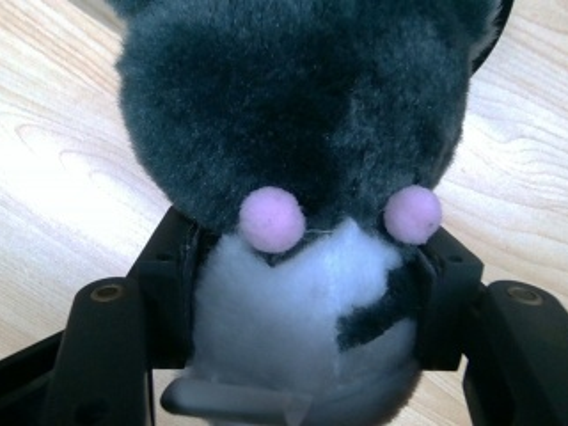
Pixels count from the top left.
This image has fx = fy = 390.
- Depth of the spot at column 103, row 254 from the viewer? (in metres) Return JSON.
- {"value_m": 0.228}
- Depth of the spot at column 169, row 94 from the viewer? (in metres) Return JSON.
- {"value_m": 0.067}
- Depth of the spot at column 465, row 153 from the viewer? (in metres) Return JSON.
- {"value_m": 0.234}
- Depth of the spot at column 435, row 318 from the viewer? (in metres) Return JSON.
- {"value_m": 0.078}
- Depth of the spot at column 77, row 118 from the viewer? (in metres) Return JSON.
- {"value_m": 0.221}
